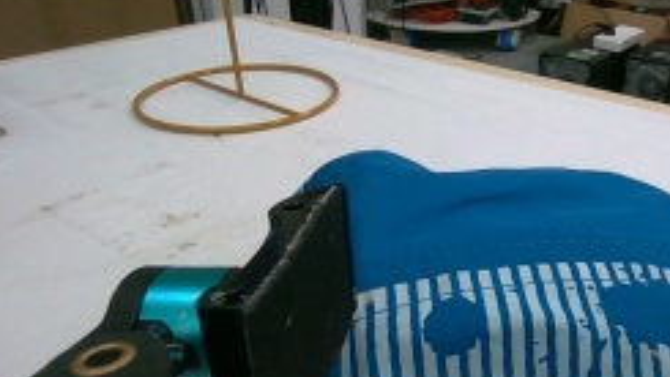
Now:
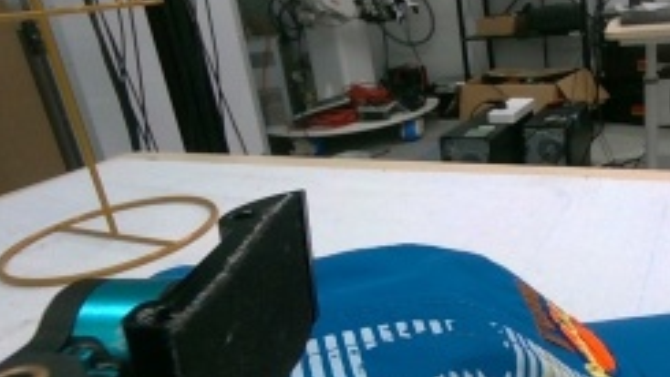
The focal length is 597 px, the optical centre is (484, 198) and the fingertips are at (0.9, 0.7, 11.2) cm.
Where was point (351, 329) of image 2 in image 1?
[585, 261]
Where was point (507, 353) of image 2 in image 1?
out of view
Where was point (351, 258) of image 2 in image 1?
[552, 176]
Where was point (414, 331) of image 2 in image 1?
[649, 277]
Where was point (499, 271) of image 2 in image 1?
out of view
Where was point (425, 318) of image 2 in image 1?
[659, 264]
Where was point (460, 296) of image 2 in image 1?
out of view
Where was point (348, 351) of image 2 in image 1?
[585, 285]
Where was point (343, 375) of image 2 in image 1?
[581, 312]
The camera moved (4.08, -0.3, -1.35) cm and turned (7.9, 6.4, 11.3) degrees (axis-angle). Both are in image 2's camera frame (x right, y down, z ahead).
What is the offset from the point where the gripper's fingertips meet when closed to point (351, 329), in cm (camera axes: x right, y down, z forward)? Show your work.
Match in image 1: (585, 261)
Lens distortion: small
With the camera's turn undone = (585, 261) rotated by (-7.9, -6.4, -11.3) degrees = (538, 329)
Parallax in x = 538 - 351 = 187 px
Pixels from centre = 538 - 484 = 54 px
Depth = (focal length × move right - pixels from centre × move ahead) / parallax = (597 × 4.08 - 54 × (-1.35)) / 187 = (2435.76 - (-72.9)) / 187 = 2508.66 / 187 = 13.4 cm
Right of the camera = (x - centre x) × depth / focal length = (351 - 484) × 13.4 / 597 = -3.0 cm
Down from the camera = (y - centre y) × depth / focal length = (329 - 198) × 13.4 / 597 = 2.9 cm
Offset = (right, down, depth) - fingertips = (-3.0, 2.9, 13.4) - (0.9, 0.7, 11.2) = (-3.9, 2.2, 2.2) cm
If I closed now, would that point be between the fingertips? no
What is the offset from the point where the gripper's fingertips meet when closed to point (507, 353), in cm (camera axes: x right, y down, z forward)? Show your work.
Match in image 1: out of view, so can't triangulate
Estimated depth ≈ 14.2 cm
Right of the camera = (x - centre x) × depth / focal length = (507 - 484) × 14.2 / 597 = 0.5 cm
Down from the camera = (y - centre y) × depth / focal length = (353 - 198) × 14.2 / 597 = 3.7 cm
Offset = (right, down, depth) - fingertips = (0.5, 3.7, 14.2) - (0.9, 0.7, 11.2) = (-0.4, 3.0, 3.0) cm
If I closed now, would that point be between the fingertips? no
